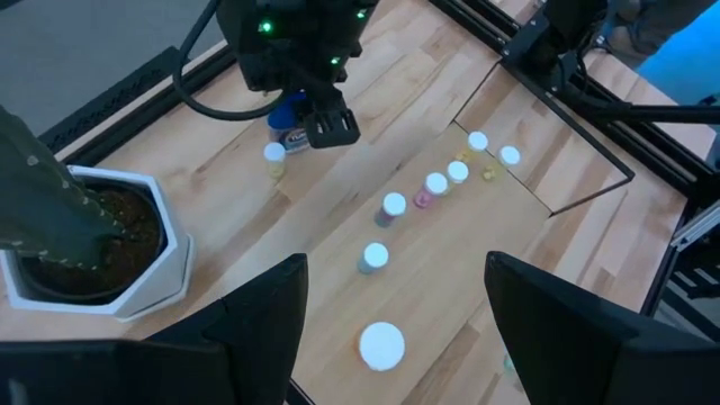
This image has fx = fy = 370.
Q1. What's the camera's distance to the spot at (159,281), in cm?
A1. 35.3 cm

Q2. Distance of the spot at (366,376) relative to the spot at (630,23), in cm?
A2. 254.7 cm

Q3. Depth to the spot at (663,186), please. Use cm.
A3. 64.4 cm

